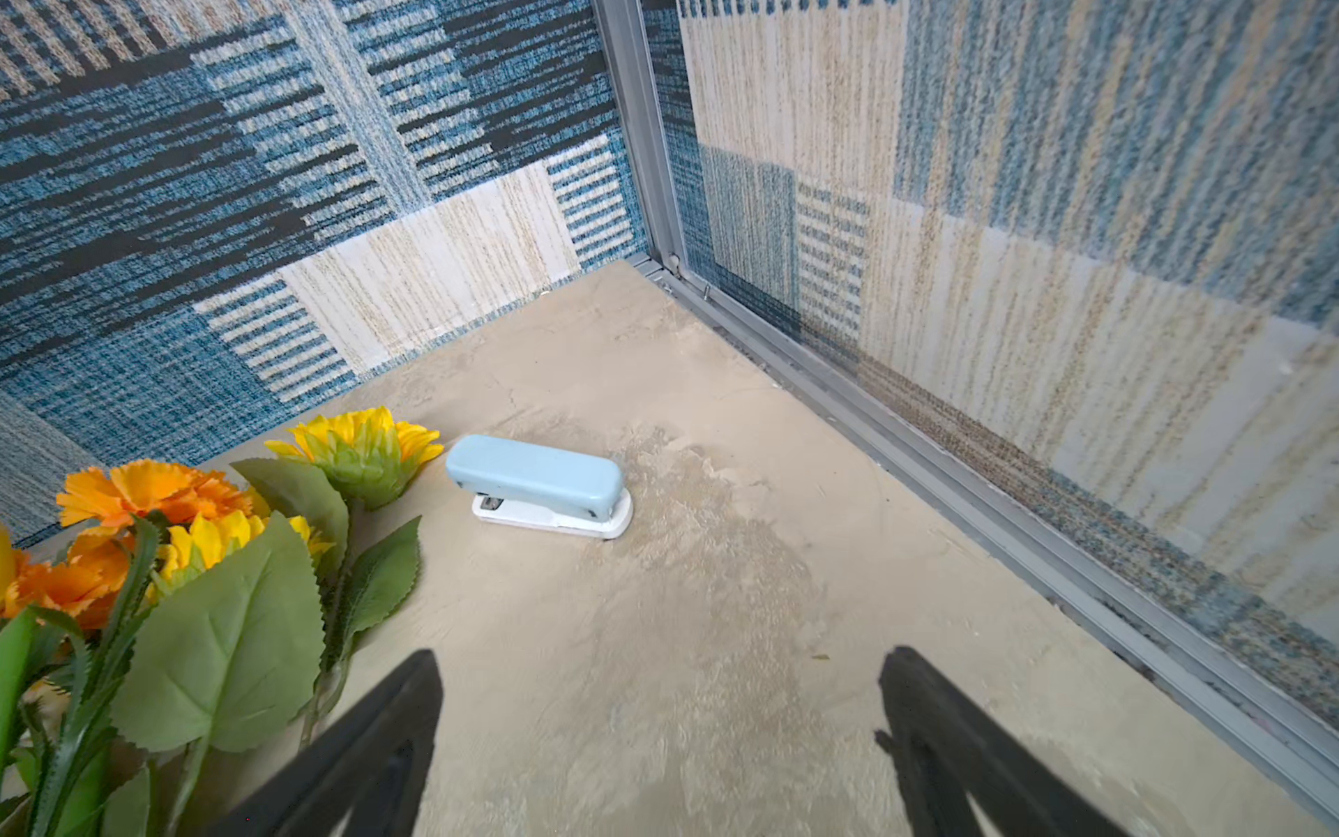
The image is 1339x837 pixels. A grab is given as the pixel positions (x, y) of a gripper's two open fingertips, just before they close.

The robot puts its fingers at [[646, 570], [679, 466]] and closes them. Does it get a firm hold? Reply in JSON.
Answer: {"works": false, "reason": "misses"}

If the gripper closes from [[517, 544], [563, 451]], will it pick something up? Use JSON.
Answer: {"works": true}

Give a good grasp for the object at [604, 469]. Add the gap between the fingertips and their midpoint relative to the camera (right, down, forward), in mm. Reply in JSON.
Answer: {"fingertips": [[486, 549], [605, 447]], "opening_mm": 90, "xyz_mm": [-68, 46, 286]}

